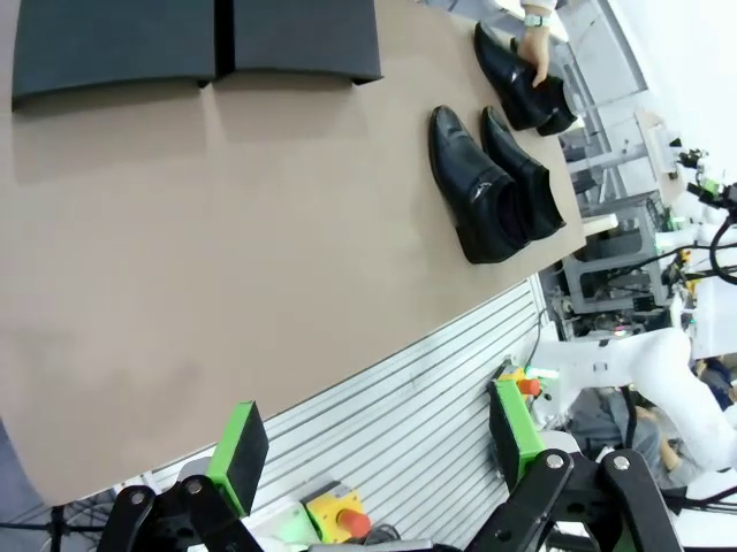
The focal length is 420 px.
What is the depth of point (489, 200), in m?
0.615
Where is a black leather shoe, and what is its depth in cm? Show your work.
Position in the image: (479, 192)
Edges: (442, 195), (502, 171)
Apparent size = sqrt((502 - 442)^2 + (195 - 171)^2) = 65 px
Physical size: about 10.3 cm
Distance from the camera = focal length * physical size / apparent size = 420 * 10.3 / 65 = 66.6 cm
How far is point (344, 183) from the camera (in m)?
0.540
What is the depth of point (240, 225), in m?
0.444
